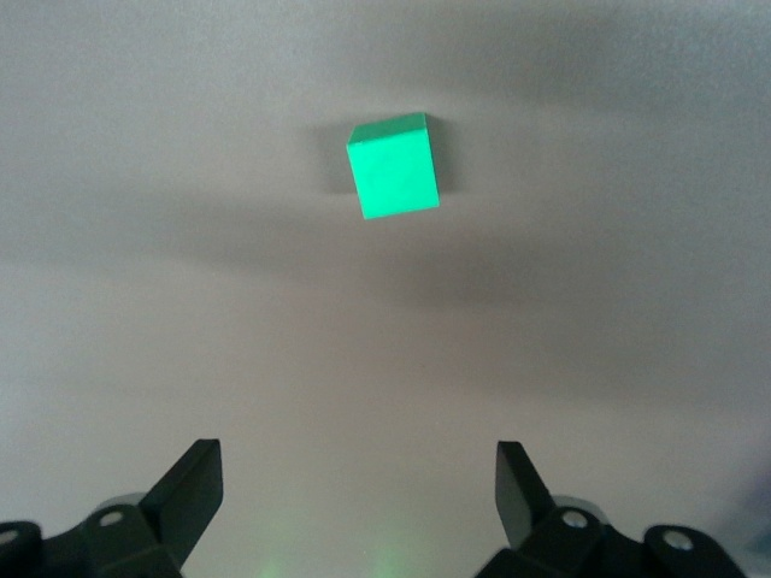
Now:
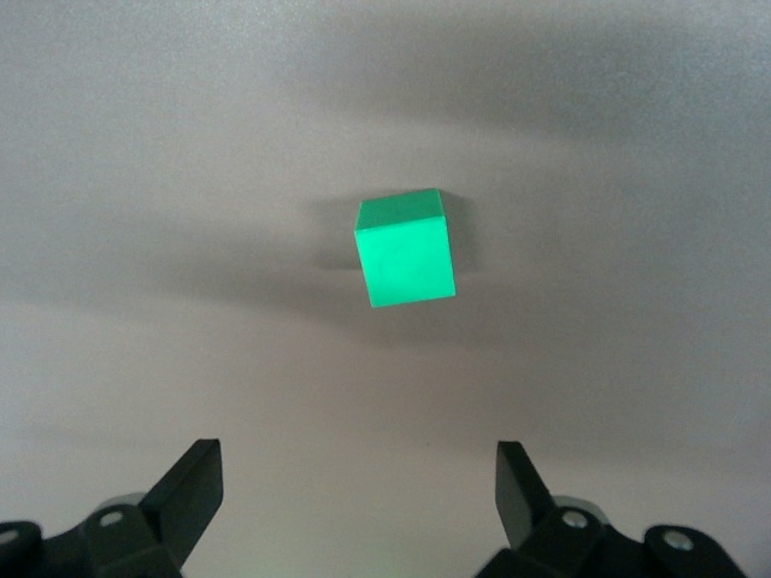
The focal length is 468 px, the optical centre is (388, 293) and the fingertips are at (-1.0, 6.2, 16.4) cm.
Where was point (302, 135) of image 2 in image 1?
[300, 63]
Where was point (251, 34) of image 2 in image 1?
out of view
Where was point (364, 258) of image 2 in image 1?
[356, 170]
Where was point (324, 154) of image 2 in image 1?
[320, 81]
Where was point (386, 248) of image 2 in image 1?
[376, 160]
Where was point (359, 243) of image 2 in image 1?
[351, 157]
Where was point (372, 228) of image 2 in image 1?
[363, 142]
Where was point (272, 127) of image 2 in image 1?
[272, 56]
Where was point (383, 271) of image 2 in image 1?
[374, 183]
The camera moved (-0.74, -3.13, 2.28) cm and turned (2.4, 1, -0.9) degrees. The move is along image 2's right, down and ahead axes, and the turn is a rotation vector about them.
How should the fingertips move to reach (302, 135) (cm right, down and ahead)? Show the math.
Same point in image 1: (300, 63)
Lens distortion: small
Corrected for the turn = (300, 63) rotated by (-2.4, -1, 0.9) degrees = (297, 85)
Disparity in y = 85 - 135 = -50 px
Pixels from centre = 85 - 293 = -208 px
Depth = (focal length * move down - pixels from centre * move ahead) / disparity = (468 * (-3.13) - (-208) * 2.28) / (-50) = (-1464.84 - (-474.24)) / (-50) = -990.6 / (-50) = 19.8 cm
Right of the camera = (x - centre x) * depth / focal length = (302 - 388) * 19.8 / 468 = -3.6 cm
Down from the camera = (y - centre y) * depth / focal length = (135 - 293) * 19.8 / 468 = -6.7 cm
Offset = (right, down, depth) - fingertips = (-3.6, -6.7, 19.8) - (-1.0, 6.2, 16.4) = (-2.6, -12.9, 3.4) cm
Would the fingertips close on that exact spot? no
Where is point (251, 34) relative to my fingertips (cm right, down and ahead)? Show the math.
Same point in image 1: out of view, so can't triangulate
Depth by eye ≈ 17.3 cm
Right of the camera = (x - centre x) * depth / focal length = (251 - 388) * 17.3 / 468 = -5.1 cm
Down from the camera = (y - centre y) * depth / focal length = (34 - 293) * 17.3 / 468 = -9.6 cm
Offset = (right, down, depth) - fingertips = (-5.1, -9.6, 17.3) - (-1.0, 6.2, 16.4) = (-4.1, -15.8, 0.9) cm
Would the fingertips close on that exact spot? no
